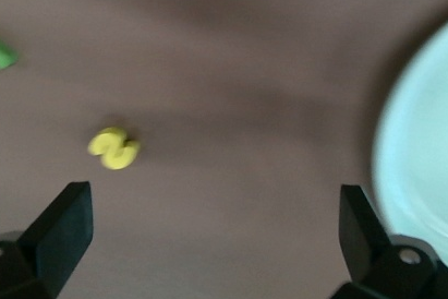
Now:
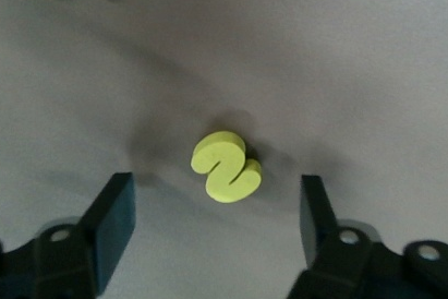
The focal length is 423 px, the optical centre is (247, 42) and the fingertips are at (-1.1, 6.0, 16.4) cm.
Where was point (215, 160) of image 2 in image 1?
[104, 145]
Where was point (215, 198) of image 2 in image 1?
[110, 167]
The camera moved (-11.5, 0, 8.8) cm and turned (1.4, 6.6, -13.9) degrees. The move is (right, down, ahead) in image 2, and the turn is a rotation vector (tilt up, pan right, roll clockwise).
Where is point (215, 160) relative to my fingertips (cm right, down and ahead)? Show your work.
Match in image 1: (104, 145)
Lens distortion: small
Without the rotation = (104, 145) rotated by (-1.4, -6.6, 13.9) degrees = (23, 116)
Parallax in x = 23 - 215 = -192 px
Pixels from centre = 23 - 247 = -224 px
Depth = (focal length * move right - pixels from centre * move ahead) / parallax = (423 * (-11.5) - (-224) * 8.8) / (-192) = (-4864.5 - (-1971.2)) / (-192) = -2893.3 / (-192) = 15.1 cm
Right of the camera = (x - centre x) * depth / focal length = (215 - 247) * 15.1 / 423 = -1.1 cm
Down from the camera = (y - centre y) * depth / focal length = (160 - 42) * 15.1 / 423 = 4.2 cm
From the fingertips = (right, down, depth) - fingertips = (-1.1, 4.2, 15.1) - (-1.1, 6.0, 16.4) = (0.0, -1.8, -1.3) cm
Is that point where the fingertips would close? no
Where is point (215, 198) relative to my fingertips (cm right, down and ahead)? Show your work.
Match in image 1: (110, 167)
Lens distortion: small
Without the rotation = (110, 167) rotated by (-1.4, -6.6, 13.9) degrees = (24, 140)
Parallax in x = 24 - 215 = -191 px
Pixels from centre = 24 - 247 = -223 px
Depth = (focal length * move right - pixels from centre * move ahead) / parallax = (423 * (-11.5) - (-223) * 8.8) / (-191) = (-4864.5 - (-1962.4)) / (-191) = -2902.1 / (-191) = 15.2 cm
Right of the camera = (x - centre x) * depth / focal length = (215 - 247) * 15.2 / 423 = -1.1 cm
Down from the camera = (y - centre y) * depth / focal length = (198 - 42) * 15.2 / 423 = 5.6 cm
From the fingertips = (right, down, depth) - fingertips = (-1.1, 5.6, 15.2) - (-1.1, 6.0, 16.4) = (0.0, -0.4, -1.2) cm
Is that point where the fingertips would close? yes
